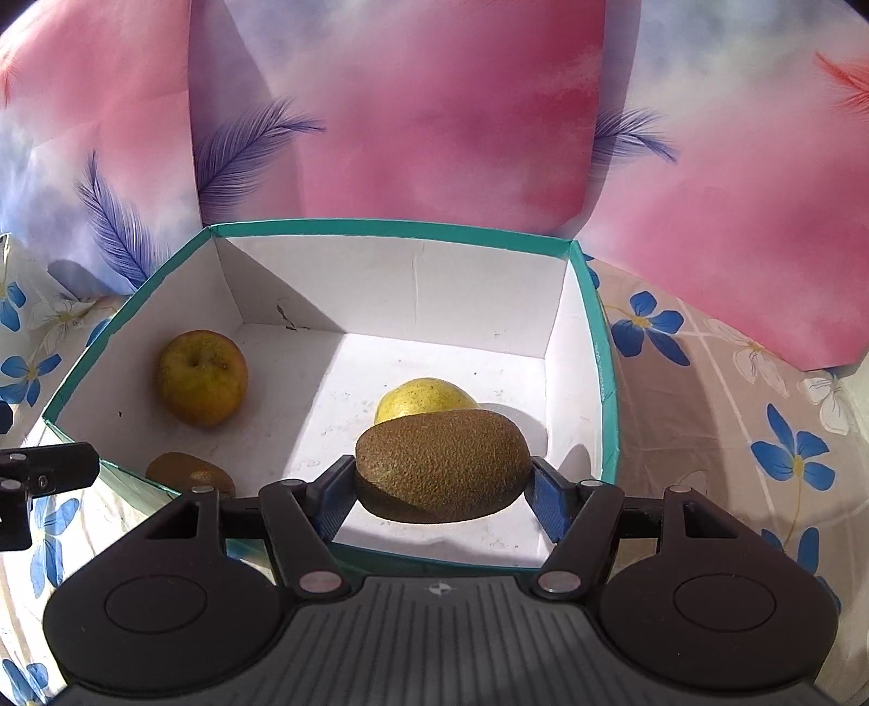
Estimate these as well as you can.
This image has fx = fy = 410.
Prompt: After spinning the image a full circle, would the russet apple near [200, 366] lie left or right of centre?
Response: left

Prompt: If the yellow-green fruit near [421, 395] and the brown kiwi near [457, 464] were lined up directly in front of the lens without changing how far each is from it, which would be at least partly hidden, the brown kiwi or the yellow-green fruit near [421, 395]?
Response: the yellow-green fruit

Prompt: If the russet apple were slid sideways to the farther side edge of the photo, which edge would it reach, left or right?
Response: right

